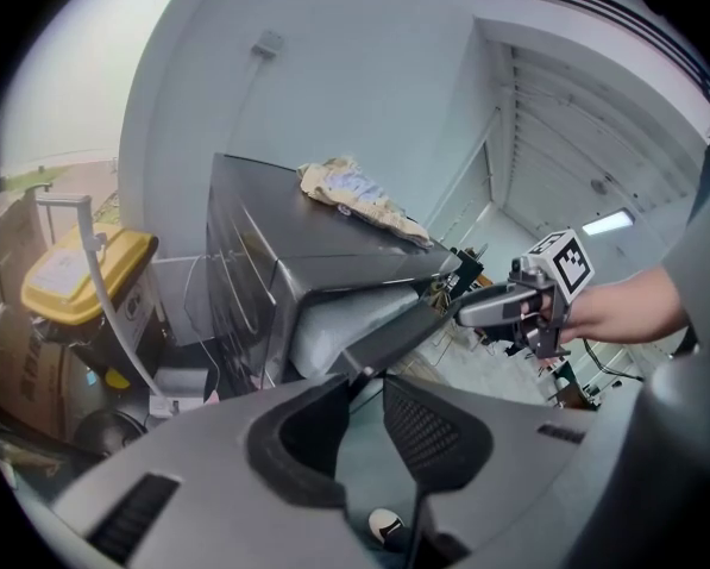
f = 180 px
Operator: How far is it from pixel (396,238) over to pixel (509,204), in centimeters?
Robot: I get 621.8 centimeters.
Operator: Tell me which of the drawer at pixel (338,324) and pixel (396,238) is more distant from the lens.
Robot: Pixel (396,238) is deeper.
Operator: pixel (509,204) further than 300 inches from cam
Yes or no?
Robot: No
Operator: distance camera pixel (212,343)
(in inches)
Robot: Depth: 29.3 inches.
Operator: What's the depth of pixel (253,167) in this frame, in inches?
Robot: About 12.6 inches from the camera.
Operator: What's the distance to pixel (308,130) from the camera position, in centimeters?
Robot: It's about 60.1 centimeters away.
